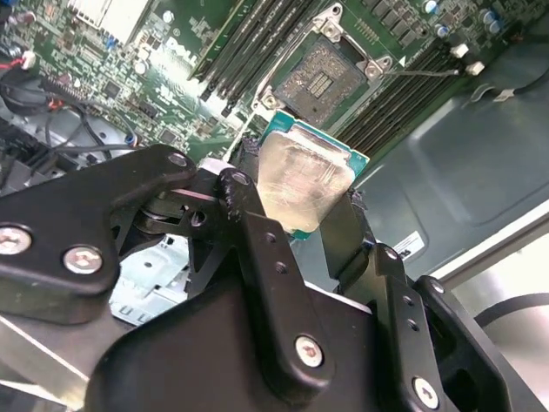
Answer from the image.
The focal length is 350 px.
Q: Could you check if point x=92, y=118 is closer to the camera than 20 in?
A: Yes
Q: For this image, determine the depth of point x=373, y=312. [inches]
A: 3.6 in
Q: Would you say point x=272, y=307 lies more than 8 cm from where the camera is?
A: No
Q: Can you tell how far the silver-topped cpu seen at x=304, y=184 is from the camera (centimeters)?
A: 14.7 cm
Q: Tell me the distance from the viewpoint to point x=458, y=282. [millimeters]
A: 198 mm
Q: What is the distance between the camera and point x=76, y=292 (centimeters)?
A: 5.6 cm
